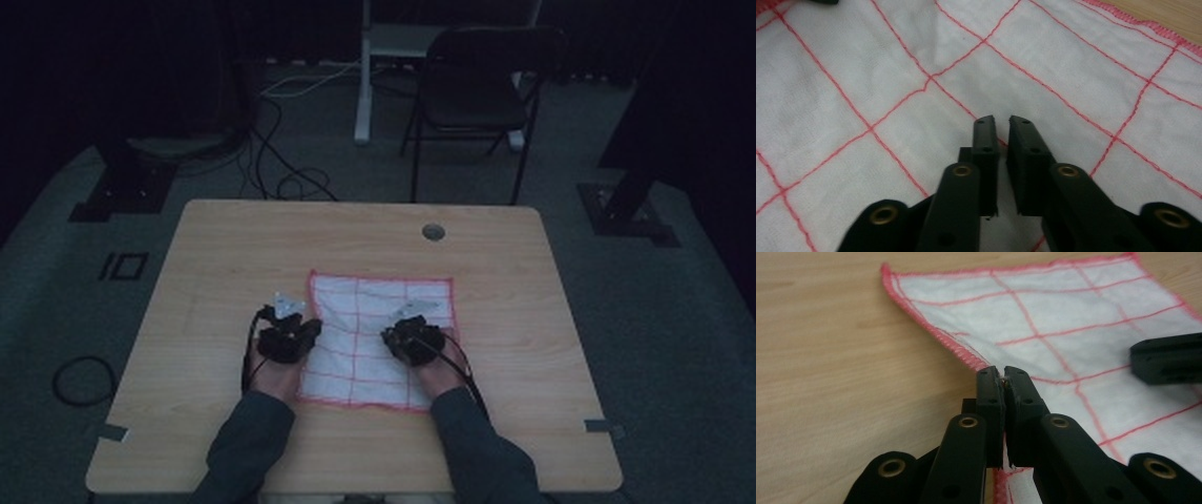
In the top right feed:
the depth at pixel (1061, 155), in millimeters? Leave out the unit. 113
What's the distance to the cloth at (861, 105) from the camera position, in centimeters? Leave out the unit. 12.9
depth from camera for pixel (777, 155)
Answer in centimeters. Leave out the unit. 11.5
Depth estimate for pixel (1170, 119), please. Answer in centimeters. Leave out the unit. 12.2
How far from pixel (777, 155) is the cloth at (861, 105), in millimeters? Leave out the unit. 47
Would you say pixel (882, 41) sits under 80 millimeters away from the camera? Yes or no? no
